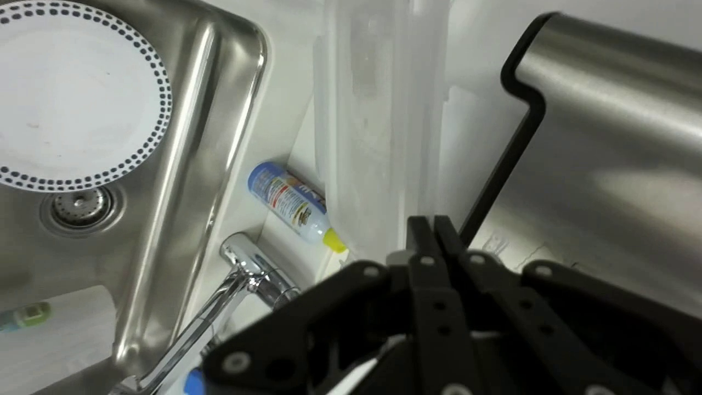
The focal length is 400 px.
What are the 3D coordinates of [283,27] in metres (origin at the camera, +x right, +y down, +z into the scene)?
(-0.102, -0.245, 0.576)

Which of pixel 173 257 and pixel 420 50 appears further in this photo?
pixel 173 257

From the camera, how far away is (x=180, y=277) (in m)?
0.799

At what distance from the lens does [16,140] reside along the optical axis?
0.536m

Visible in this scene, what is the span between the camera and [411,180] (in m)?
0.173

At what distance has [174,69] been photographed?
636 mm

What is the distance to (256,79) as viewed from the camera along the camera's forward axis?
0.616 metres

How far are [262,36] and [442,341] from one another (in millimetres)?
571

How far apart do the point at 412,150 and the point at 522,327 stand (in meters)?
0.096

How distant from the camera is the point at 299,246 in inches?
27.84

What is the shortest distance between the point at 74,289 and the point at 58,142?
29.9 centimetres

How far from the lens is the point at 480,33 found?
0.416 metres

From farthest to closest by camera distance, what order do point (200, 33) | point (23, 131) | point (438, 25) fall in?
point (200, 33)
point (23, 131)
point (438, 25)

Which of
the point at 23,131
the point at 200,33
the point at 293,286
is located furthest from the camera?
the point at 293,286

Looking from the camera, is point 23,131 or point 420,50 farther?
point 23,131

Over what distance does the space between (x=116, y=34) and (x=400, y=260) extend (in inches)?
22.52

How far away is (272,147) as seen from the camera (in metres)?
0.683

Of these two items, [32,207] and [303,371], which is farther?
[32,207]

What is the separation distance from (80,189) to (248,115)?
0.280m

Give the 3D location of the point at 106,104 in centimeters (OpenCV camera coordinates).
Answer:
(-36.0, -13.7, 58.5)

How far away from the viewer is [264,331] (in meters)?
0.094

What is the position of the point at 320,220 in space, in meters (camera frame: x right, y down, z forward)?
(-0.049, 0.031, 0.577)

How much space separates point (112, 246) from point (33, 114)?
28.2 cm
